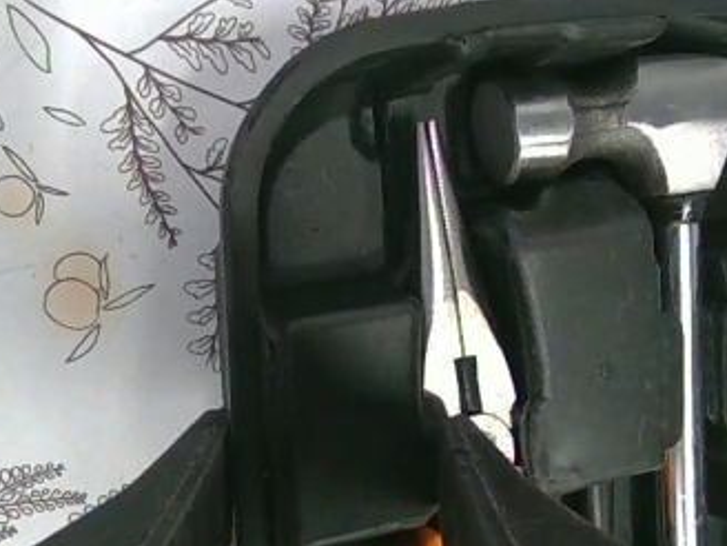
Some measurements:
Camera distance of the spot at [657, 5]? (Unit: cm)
14.5
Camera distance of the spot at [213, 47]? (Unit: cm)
15.2
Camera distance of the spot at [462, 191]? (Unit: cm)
15.5
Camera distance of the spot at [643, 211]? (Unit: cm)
15.6
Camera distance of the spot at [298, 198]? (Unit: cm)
14.8
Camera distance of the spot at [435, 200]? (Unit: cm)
14.8
